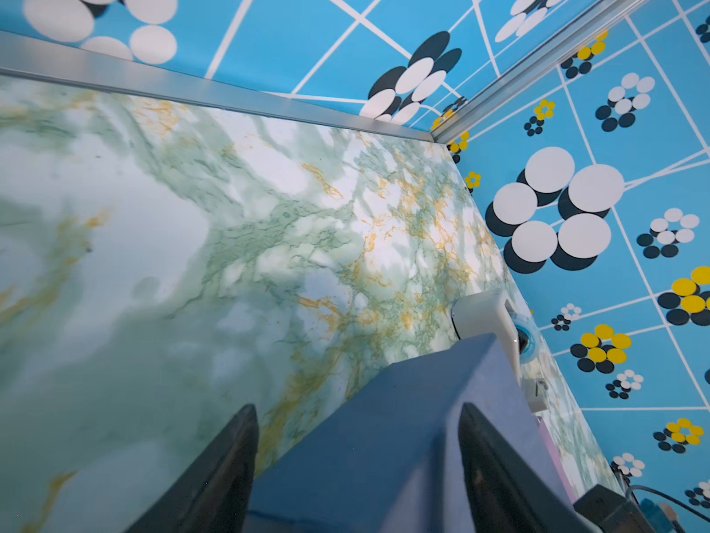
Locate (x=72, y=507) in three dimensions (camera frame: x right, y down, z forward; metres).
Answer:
(-0.079, 0.063, 0.089)

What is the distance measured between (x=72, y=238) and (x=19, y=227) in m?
0.013

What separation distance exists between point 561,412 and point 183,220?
1.855 feet

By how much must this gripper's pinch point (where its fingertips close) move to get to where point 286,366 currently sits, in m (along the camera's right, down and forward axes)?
(-0.034, 0.001, 0.057)

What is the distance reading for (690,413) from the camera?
53.2cm

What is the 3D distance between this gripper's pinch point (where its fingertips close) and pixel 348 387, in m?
0.084

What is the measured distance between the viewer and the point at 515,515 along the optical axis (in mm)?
66

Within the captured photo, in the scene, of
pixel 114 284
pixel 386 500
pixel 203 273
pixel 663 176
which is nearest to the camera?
pixel 386 500

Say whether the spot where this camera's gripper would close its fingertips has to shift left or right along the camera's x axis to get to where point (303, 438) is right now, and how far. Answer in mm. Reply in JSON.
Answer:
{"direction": "left", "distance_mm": 24}

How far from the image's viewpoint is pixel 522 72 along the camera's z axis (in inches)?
19.53

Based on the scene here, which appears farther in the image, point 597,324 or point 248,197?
point 597,324

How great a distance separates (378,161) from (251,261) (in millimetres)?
209

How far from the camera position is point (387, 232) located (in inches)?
10.98

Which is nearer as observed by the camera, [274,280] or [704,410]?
[274,280]

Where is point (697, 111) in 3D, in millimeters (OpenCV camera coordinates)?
(514, -217, 426)

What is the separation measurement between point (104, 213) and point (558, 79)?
0.654 metres

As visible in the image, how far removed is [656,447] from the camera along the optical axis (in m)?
0.571

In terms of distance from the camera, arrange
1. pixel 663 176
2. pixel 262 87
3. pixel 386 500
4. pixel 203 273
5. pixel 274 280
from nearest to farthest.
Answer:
pixel 386 500 < pixel 203 273 < pixel 274 280 < pixel 262 87 < pixel 663 176

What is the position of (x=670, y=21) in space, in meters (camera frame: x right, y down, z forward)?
(0.467, -0.339, 0.413)

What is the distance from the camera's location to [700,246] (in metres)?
0.466

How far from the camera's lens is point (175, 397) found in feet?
0.378

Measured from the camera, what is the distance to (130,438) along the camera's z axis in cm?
10.2

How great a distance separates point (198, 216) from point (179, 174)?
0.87 inches

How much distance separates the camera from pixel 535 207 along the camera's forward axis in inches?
22.31

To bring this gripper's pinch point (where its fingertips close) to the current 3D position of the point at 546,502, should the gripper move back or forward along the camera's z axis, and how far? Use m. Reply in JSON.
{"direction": "back", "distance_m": 0.034}

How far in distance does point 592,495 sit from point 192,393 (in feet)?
0.775
